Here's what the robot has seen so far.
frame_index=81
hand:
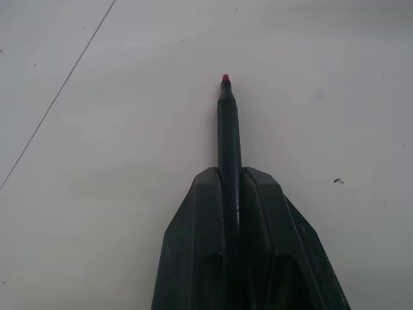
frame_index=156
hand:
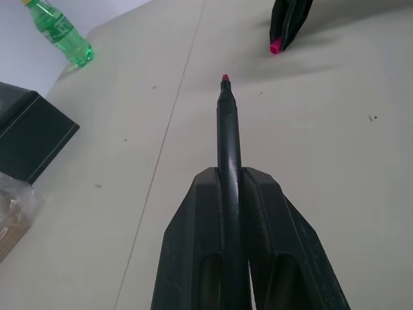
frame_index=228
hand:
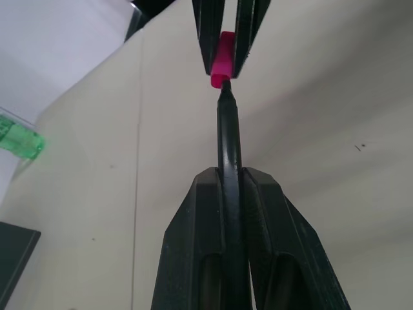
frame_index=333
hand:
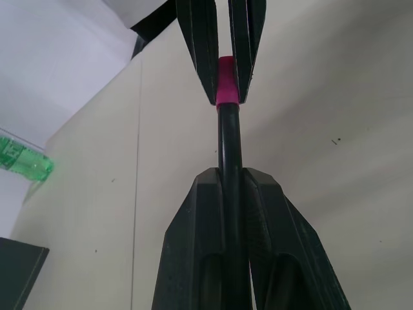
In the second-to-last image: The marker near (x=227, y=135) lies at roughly 10.0 cm from the camera.
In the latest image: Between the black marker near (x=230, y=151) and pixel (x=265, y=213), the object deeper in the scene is the black marker near (x=230, y=151).
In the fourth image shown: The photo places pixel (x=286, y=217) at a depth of 6.6 cm.
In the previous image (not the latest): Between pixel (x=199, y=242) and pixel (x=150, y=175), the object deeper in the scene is pixel (x=150, y=175).
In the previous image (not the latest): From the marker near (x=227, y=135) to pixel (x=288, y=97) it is 14.3 cm.
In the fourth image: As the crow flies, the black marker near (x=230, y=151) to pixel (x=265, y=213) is 3.4 cm.
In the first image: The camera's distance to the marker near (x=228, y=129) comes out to 9.9 cm.
